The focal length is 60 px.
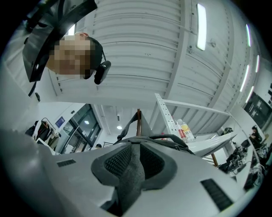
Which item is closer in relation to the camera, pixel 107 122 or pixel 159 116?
pixel 159 116

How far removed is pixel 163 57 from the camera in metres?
1.06

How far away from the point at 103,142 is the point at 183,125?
6455mm

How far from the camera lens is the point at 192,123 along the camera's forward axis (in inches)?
28.34

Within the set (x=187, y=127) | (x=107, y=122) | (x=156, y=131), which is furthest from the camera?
(x=107, y=122)

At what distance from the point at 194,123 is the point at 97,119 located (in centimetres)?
552.6

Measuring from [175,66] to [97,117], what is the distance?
535.5 centimetres

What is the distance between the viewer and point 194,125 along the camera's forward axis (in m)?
0.75

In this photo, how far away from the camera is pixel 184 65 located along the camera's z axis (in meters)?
1.08

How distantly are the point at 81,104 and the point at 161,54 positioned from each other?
4.02m

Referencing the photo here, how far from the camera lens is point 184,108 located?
22.98 inches

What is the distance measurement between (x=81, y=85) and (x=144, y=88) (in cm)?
178.3

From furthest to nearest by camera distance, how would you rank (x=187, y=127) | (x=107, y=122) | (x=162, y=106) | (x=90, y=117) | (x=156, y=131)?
(x=107, y=122) → (x=90, y=117) → (x=156, y=131) → (x=162, y=106) → (x=187, y=127)

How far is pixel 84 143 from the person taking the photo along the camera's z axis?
3429 millimetres

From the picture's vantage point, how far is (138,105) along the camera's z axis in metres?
1.49

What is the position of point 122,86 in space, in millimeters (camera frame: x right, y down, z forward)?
(-324, -541, 1497)

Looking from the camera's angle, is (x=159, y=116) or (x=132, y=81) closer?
(x=159, y=116)

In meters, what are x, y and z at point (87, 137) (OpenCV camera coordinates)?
(-3.282, 1.908, 3.541)

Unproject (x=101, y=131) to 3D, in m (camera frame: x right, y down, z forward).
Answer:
(-3.035, 1.995, 5.093)

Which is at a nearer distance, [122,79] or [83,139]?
[122,79]

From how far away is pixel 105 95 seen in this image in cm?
146.7

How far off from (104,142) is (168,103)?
642.2cm

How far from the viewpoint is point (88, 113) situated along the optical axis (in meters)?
3.96
